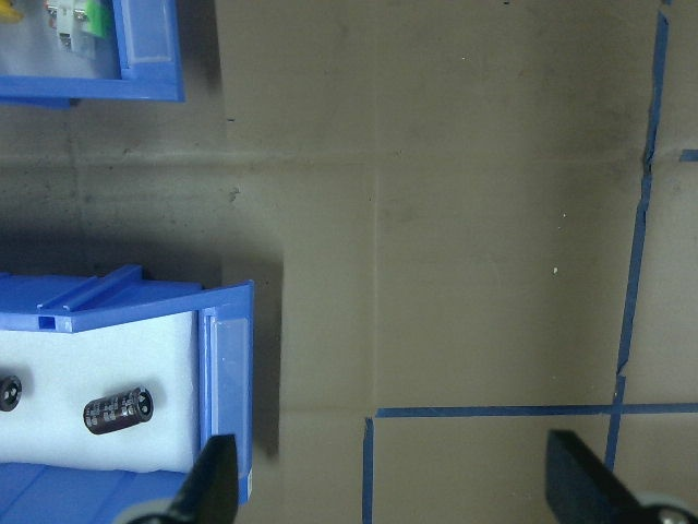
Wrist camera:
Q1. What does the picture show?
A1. A view from above of a brown surface with lines of blue tape, two blue bins of small components at the left, and dark gripper fingers at the bottom edge.

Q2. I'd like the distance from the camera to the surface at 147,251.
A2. 44.2cm

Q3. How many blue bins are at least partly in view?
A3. Two

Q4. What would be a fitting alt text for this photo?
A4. Blue plastic bins holding small parts sit on a brown surface marked with blue tape.

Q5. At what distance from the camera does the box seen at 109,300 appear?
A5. 36.2cm

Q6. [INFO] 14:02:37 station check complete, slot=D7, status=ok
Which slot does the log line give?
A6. D7

